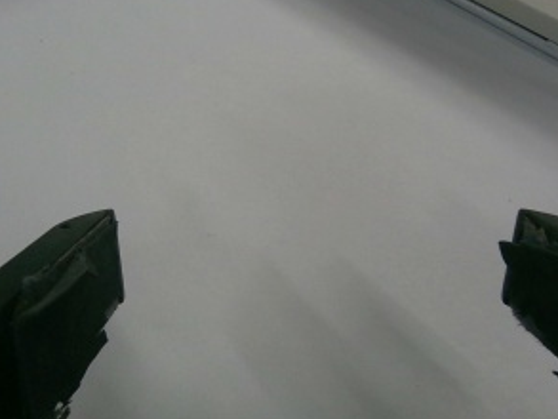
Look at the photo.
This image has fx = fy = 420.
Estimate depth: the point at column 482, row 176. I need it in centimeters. I'd estimate 16.2 cm.
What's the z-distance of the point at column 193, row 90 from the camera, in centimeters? Roughly 18.2 cm.
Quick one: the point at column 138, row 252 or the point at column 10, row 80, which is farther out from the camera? It's the point at column 10, row 80.
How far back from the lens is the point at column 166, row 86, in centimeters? Around 18.3 cm.
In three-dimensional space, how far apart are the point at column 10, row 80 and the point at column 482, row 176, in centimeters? Around 20.7 cm.
